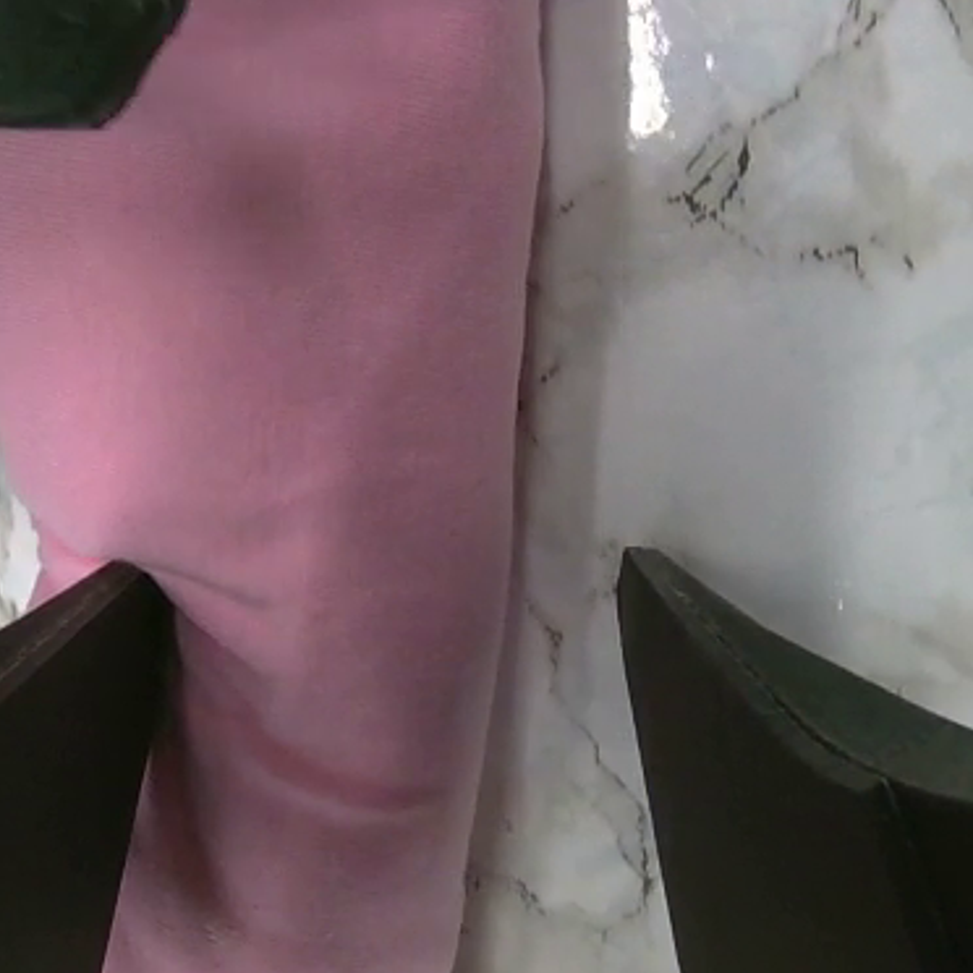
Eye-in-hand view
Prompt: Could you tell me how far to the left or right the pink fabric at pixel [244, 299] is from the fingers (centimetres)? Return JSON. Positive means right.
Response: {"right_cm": -1.5}

